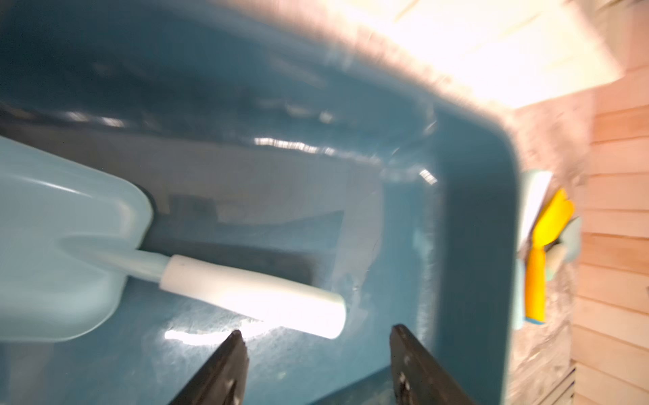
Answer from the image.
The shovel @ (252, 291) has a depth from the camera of 5in.
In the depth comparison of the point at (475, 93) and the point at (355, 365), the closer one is the point at (355, 365).
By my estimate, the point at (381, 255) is 8in from the camera.
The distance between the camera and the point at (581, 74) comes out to 8in.
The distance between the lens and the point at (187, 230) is 5in.
